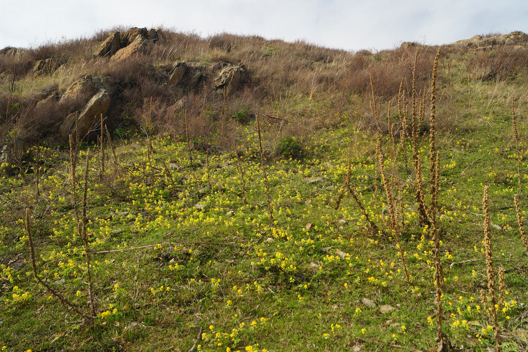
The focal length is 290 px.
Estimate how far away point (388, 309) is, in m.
3.316
